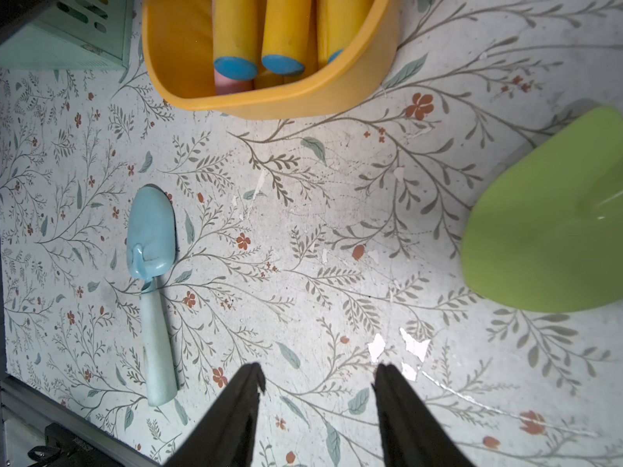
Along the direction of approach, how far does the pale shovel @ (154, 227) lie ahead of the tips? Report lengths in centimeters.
17.1 cm
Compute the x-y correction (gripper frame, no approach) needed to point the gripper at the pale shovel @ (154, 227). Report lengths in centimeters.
16.7 cm left, 2.8 cm down
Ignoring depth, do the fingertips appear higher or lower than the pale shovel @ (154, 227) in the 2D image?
lower
